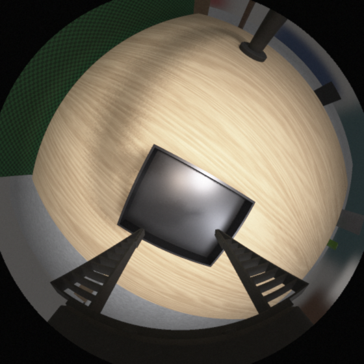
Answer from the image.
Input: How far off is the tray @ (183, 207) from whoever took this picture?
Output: Its depth is about 0.198 m.
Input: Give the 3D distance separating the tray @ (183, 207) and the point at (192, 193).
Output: Just about 0.029 m.
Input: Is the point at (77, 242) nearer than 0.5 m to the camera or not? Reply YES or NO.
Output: YES
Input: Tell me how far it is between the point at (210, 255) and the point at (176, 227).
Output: Around 0.093 m, point to point.
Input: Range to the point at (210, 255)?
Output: 0.205 m or so.
